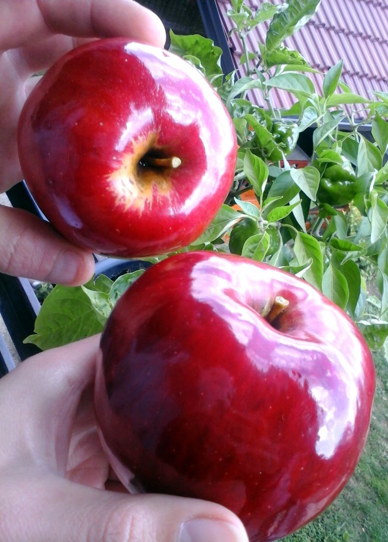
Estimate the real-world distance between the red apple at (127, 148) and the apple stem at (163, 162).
About 18 mm, straight-line.

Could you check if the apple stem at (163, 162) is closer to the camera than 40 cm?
Yes

